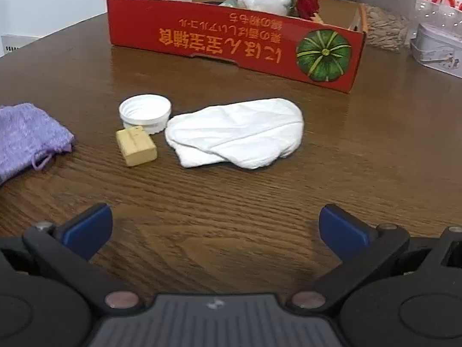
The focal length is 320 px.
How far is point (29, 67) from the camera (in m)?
0.35
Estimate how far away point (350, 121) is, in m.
0.27
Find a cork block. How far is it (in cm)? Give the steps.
Position in the image: (138, 150)
Edges: (120, 150), (151, 140)
Size in the image = √((151 - 120)² + (150 - 140)²) = 33 px
True size ≈ 2.2 cm
Distance from the camera = focal length × true size / size in the image = 320 × 2.2 / 33 = 21.3 cm
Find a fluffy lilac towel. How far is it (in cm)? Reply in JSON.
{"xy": [7, 140], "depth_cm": 20.2}
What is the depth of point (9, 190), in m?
0.18
